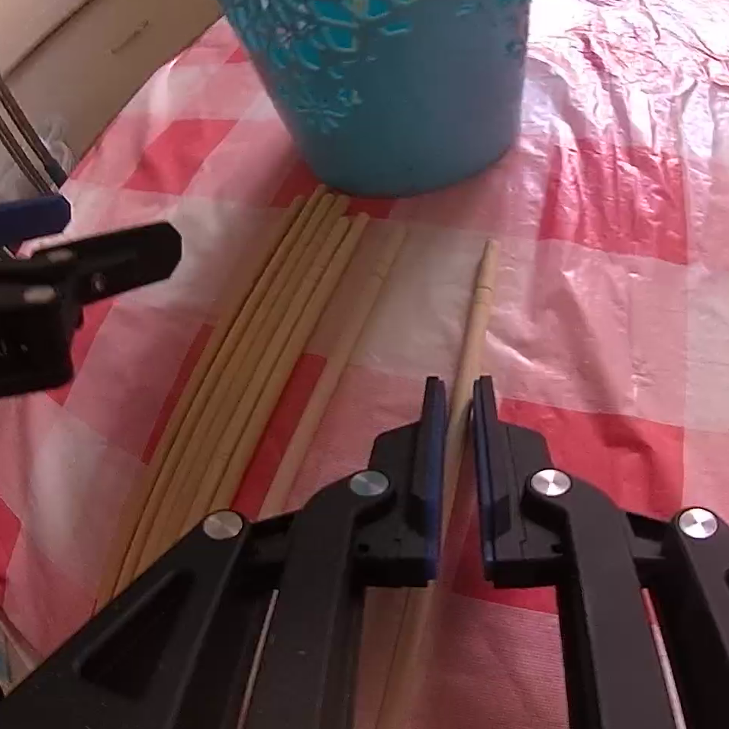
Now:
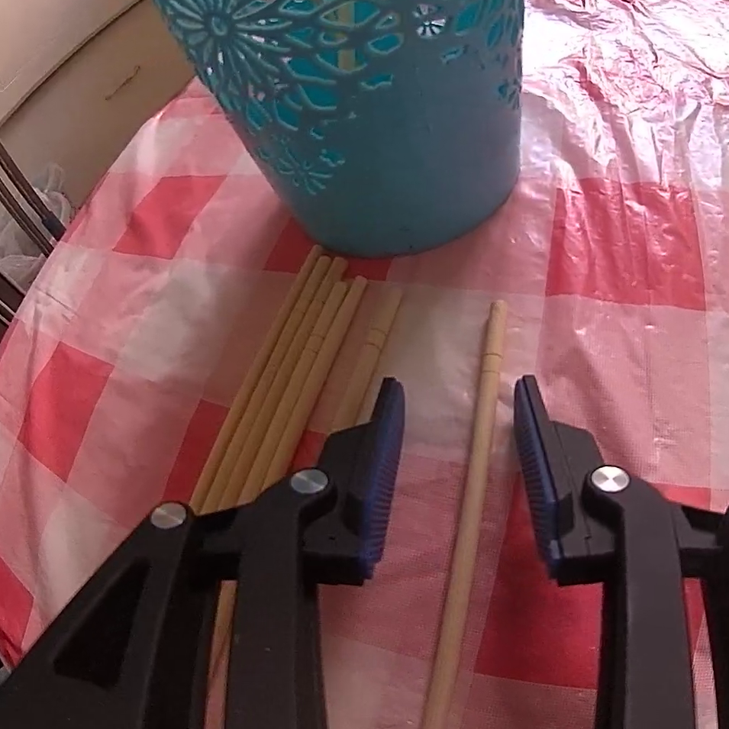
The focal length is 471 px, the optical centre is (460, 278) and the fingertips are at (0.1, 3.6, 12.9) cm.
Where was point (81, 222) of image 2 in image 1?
[90, 161]
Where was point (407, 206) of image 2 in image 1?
[413, 148]
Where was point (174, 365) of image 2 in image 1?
[179, 292]
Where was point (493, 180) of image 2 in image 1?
[495, 131]
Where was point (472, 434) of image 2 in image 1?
[460, 359]
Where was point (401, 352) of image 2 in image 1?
[399, 284]
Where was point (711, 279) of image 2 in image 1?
[694, 238]
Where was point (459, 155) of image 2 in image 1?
[466, 104]
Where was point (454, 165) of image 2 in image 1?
[461, 113]
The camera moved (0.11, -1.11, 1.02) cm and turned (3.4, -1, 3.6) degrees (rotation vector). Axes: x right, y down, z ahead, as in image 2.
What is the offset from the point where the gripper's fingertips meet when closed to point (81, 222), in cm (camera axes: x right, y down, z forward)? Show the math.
Same point in image 1: (90, 161)
Lens distortion: too large to triangulate
Depth by eye ~ 21.9 cm
Right of the camera ~ -23.5 cm
Down from the camera ~ -3.5 cm
Offset = (right, down, depth) - fingertips = (-23.5, -3.5, 21.9) - (0.1, 3.6, 12.9) = (-23.6, -7.1, 9.0) cm
Between the fingers? no
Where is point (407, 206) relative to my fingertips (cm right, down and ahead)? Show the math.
Same point in image 1: (413, 148)
Lens distortion: too large to triangulate
Depth by eye ~ 14.7 cm
Right of the camera = (x - centre x) * depth / focal length = (407 - 460) * 14.7 / 471 = -1.7 cm
Down from the camera = (y - centre y) * depth / focal length = (206 - 278) * 14.7 / 471 = -2.2 cm
Offset = (right, down, depth) - fingertips = (-1.7, -2.2, 14.7) - (0.1, 3.6, 12.9) = (-1.8, -5.8, 1.8) cm
Between the fingers? no
